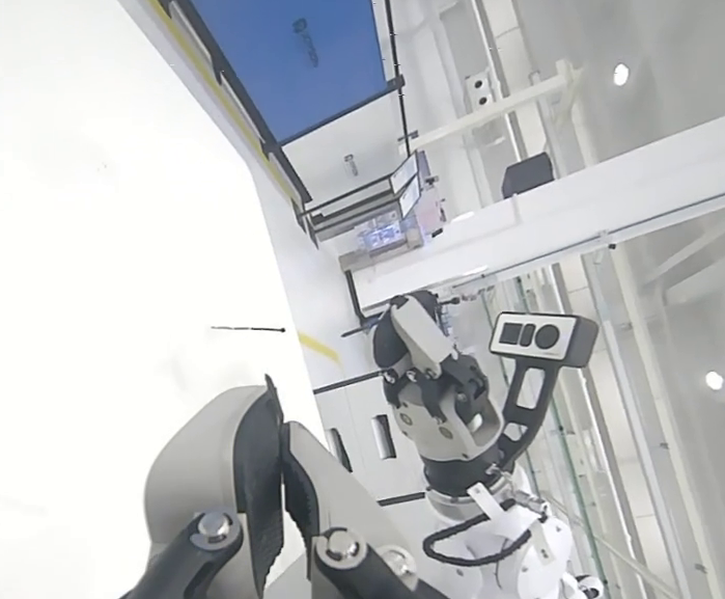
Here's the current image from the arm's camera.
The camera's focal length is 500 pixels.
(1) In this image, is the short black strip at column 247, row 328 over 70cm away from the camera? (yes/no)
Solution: No
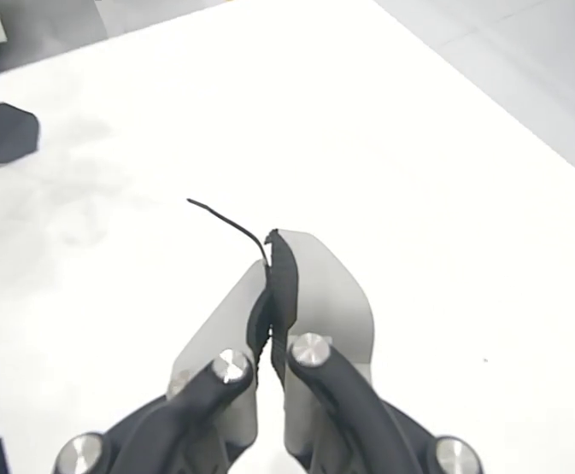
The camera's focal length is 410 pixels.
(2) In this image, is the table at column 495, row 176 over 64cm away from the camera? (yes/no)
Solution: No
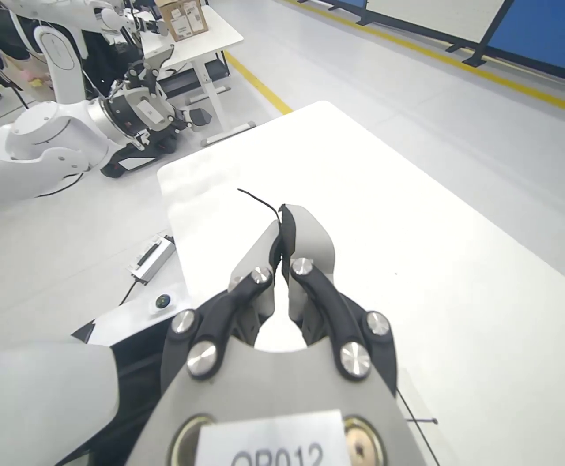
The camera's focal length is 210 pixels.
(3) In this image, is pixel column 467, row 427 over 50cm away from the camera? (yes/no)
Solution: No
